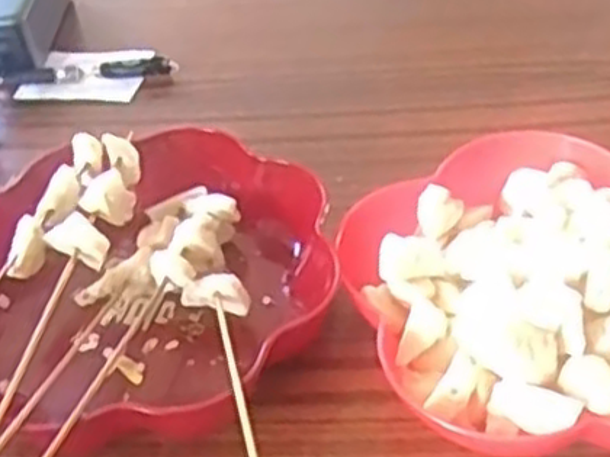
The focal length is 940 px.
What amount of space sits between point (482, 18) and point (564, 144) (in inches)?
8.75

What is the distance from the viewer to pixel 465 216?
1.655 ft

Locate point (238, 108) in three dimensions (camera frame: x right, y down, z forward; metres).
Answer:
(-0.045, -0.083, 0.641)

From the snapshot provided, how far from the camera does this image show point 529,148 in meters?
0.522

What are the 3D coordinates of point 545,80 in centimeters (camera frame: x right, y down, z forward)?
(16.5, -10.2, 64.4)

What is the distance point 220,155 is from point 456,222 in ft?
0.463

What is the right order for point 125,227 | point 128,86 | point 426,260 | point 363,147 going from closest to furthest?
1. point 426,260
2. point 125,227
3. point 363,147
4. point 128,86

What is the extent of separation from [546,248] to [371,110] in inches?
8.58

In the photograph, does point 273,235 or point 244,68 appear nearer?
point 273,235

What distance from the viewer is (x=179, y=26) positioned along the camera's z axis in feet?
2.460

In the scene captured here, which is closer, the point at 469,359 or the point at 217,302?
the point at 469,359

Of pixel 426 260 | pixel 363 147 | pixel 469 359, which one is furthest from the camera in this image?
pixel 363 147

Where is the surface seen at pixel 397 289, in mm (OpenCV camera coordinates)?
(45, 30, 455)

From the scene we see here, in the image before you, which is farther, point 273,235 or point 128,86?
point 128,86

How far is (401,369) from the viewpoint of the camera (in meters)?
0.440

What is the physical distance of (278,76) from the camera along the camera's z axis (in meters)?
0.675

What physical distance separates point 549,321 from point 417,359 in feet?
0.209

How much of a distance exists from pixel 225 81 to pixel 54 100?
0.122m

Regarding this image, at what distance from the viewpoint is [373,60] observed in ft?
2.260

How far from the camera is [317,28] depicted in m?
0.729

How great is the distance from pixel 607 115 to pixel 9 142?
393 mm

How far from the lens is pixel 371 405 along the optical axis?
45.0 cm

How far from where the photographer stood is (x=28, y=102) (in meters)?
0.663
